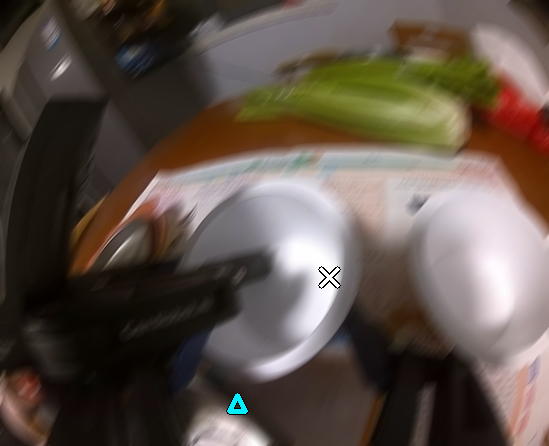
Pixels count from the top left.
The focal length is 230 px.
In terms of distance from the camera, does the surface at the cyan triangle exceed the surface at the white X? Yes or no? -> no
